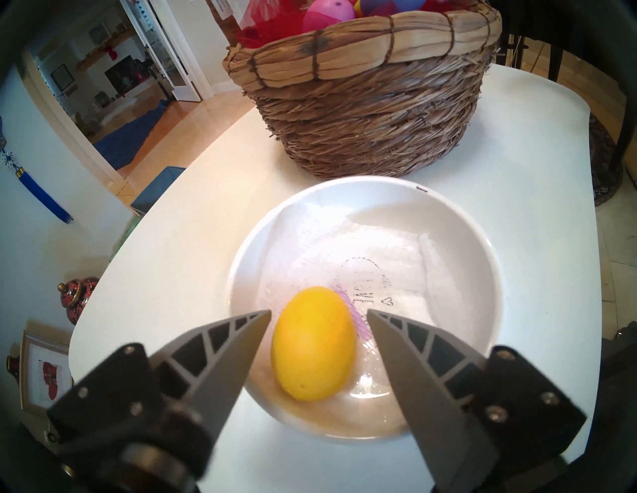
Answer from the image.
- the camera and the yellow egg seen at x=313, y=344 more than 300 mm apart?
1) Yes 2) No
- 2
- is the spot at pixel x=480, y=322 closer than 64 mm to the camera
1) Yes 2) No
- 2
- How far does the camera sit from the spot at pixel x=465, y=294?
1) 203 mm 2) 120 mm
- 2
